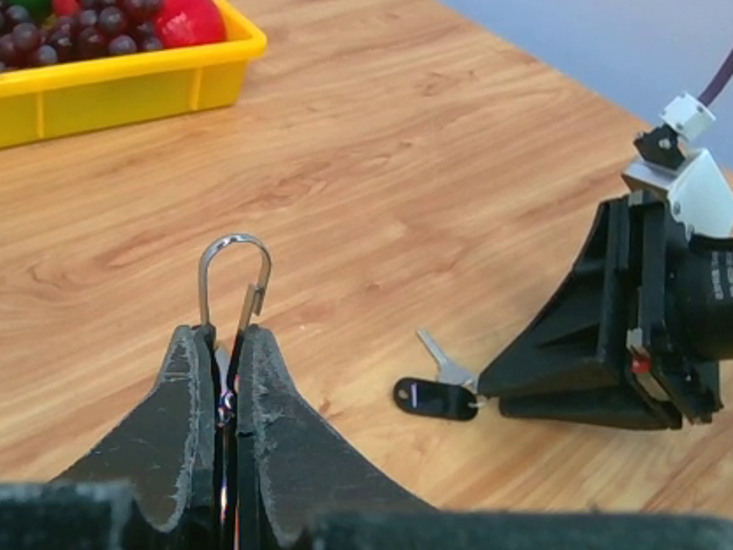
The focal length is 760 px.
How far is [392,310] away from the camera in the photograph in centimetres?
48.6

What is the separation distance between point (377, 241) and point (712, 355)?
0.721 feet

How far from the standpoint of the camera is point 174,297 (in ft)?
1.45

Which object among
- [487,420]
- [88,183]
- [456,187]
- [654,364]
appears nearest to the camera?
[654,364]

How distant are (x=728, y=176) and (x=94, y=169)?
0.56 meters

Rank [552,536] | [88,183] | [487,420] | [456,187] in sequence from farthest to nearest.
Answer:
[456,187], [88,183], [487,420], [552,536]

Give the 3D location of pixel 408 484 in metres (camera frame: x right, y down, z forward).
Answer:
(0.019, 0.105, 0.395)

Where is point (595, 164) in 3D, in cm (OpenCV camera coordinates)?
(19.0, -9.5, 68.8)

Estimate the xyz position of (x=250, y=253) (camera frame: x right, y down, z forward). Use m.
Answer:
(-0.076, -0.014, 0.487)

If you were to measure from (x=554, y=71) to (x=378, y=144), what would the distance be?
28.0 cm

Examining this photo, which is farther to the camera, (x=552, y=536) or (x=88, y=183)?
(x=88, y=183)

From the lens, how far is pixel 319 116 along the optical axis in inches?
24.90

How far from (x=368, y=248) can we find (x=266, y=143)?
0.13 meters

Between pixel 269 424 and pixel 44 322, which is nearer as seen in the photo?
pixel 269 424

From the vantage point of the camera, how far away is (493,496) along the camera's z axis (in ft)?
1.33

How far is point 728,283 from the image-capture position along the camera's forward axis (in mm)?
371

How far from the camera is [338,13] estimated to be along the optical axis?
0.80 m

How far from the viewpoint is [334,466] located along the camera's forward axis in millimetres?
84

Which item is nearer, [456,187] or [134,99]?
[134,99]

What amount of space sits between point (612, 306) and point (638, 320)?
0.02 metres

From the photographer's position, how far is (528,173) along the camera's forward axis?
2.134ft

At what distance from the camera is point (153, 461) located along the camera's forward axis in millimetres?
81

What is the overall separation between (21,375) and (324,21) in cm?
52.5
